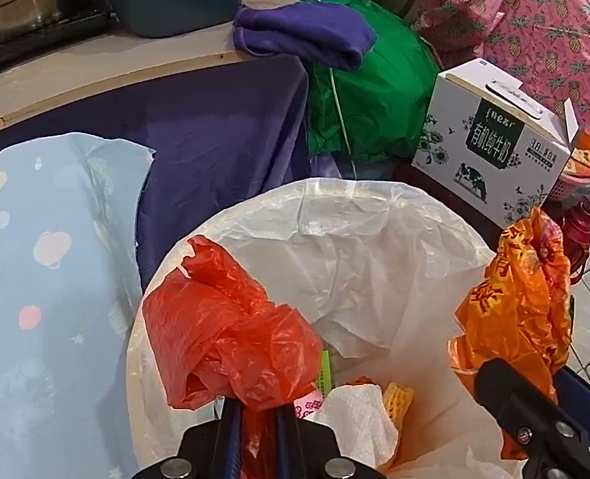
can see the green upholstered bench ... False
depth reading for pixel (399, 11) (centimeters) ... 95.0
camera range to pixel (92, 422) (centimeters) ... 18.3
